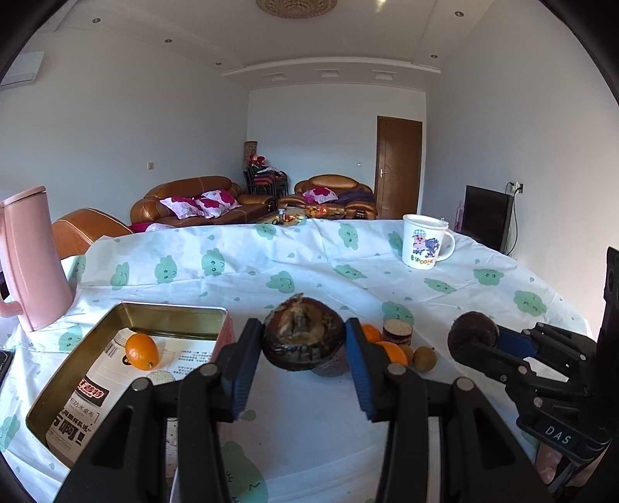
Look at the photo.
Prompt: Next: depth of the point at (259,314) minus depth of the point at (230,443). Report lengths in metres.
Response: Subtracting the depth of the point at (230,443) from that of the point at (259,314) gives 0.161 meters.

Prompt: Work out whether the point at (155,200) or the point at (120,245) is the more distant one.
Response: Looking at the point at (155,200) and the point at (120,245), the one further back is the point at (155,200).

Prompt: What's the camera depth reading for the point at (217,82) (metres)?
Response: The range from the camera to the point at (217,82) is 2.940 meters.

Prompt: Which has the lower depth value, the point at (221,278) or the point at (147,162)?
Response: Out of the point at (221,278) and the point at (147,162), closest to the camera is the point at (221,278).

